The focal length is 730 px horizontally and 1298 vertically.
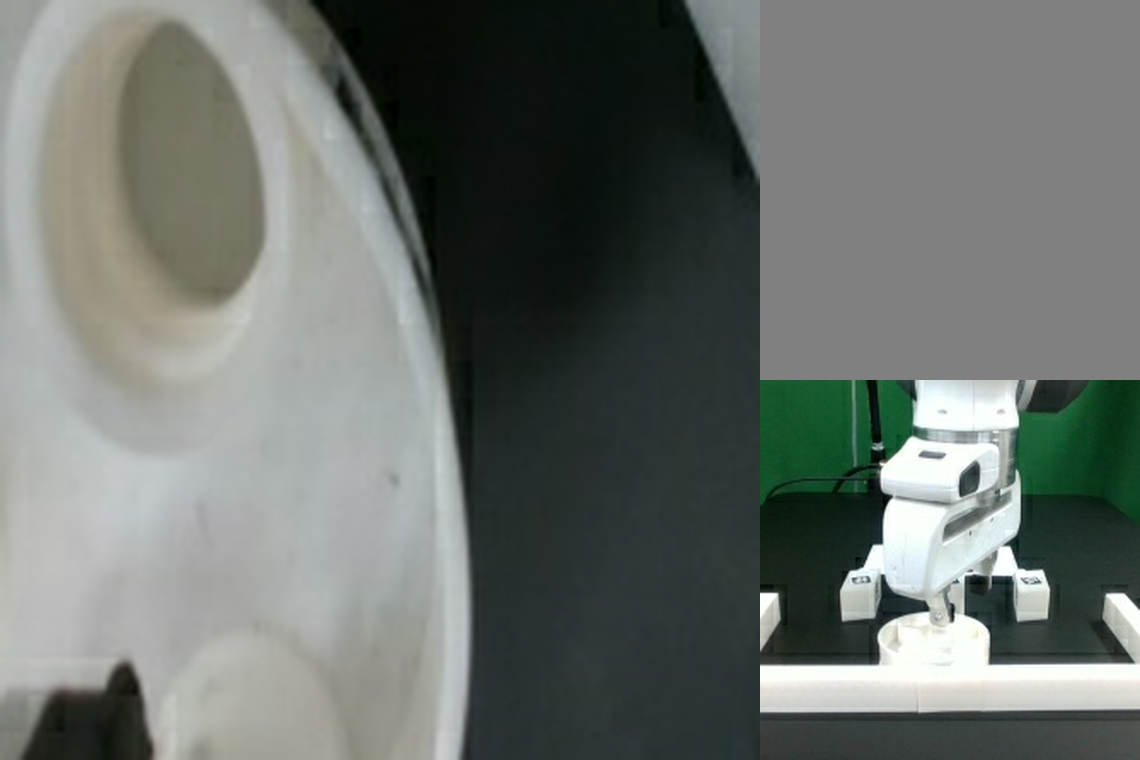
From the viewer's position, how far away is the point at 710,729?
0.13 m

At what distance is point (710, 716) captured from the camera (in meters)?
0.13

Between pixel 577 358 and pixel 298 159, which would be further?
pixel 577 358

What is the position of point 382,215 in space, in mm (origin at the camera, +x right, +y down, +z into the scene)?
(0, -11, 86)

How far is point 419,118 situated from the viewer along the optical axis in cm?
11.2

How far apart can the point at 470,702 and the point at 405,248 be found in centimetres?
6.1

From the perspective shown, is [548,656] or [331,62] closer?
[331,62]

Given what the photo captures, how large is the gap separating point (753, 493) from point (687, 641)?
0.060 feet

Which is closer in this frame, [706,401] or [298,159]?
[298,159]

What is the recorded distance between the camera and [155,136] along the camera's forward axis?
11.2 cm

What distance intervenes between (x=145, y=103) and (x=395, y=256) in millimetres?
47

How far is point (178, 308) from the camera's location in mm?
105

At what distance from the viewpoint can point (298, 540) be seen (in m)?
0.11

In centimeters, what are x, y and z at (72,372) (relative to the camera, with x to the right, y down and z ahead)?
(-3.6, 0.0, 8.7)

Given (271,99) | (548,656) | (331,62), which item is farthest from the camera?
(548,656)

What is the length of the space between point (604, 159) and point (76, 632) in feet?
0.30

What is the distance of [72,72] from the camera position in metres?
0.09

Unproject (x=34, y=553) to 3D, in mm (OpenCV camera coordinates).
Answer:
(-52, 15, 113)

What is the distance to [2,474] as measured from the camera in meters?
0.11

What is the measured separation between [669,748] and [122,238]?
10.4cm

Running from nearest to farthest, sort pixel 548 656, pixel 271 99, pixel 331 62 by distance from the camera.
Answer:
1. pixel 271 99
2. pixel 331 62
3. pixel 548 656

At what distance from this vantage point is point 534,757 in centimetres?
13.2

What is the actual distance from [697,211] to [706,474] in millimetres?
26
